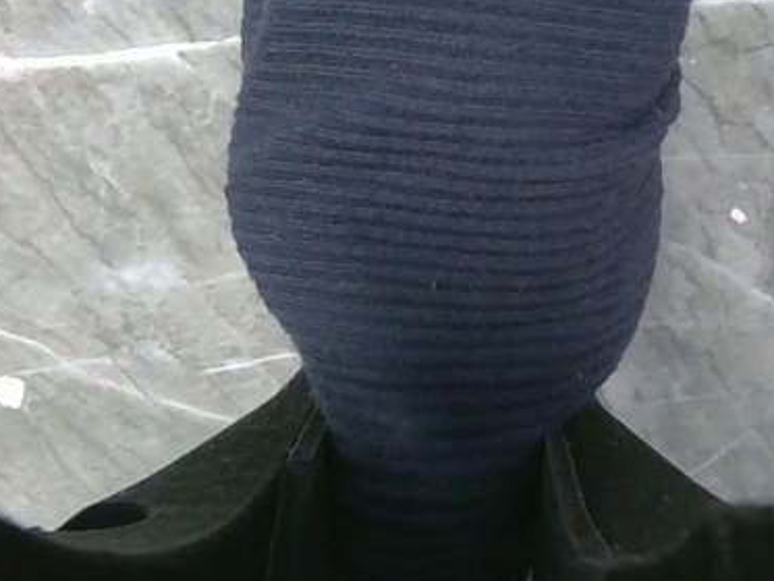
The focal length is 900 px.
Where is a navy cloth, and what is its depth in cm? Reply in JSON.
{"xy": [465, 3], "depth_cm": 7.9}
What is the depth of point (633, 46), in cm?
8.5
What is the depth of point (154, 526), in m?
0.07
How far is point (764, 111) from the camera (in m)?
0.20
